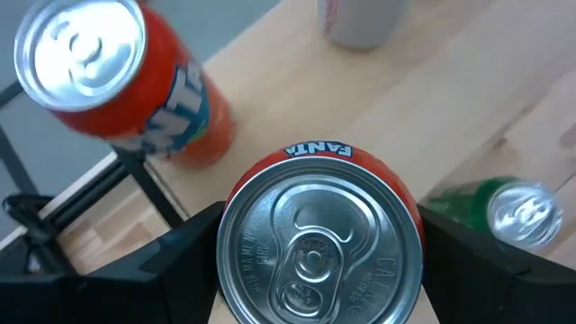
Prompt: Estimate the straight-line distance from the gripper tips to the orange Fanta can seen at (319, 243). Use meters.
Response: 0.029 m

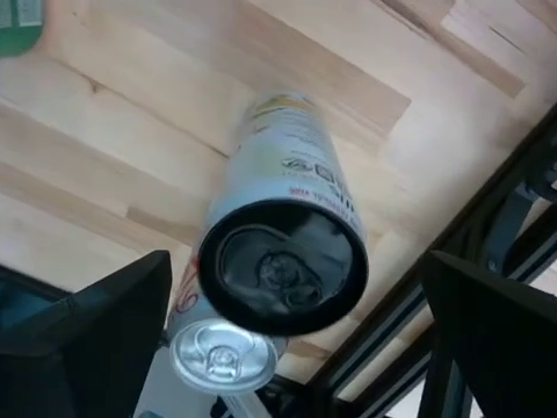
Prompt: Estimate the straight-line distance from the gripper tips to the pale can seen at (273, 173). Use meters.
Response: 0.033 m

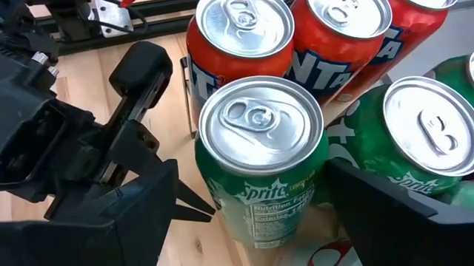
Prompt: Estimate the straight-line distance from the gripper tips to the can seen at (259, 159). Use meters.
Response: 0.020 m

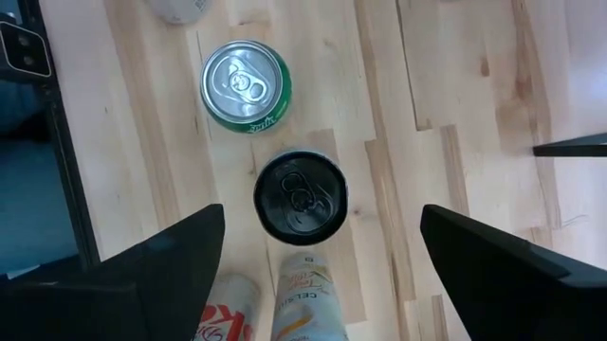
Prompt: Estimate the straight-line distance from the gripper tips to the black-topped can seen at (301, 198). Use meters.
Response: 0.068 m

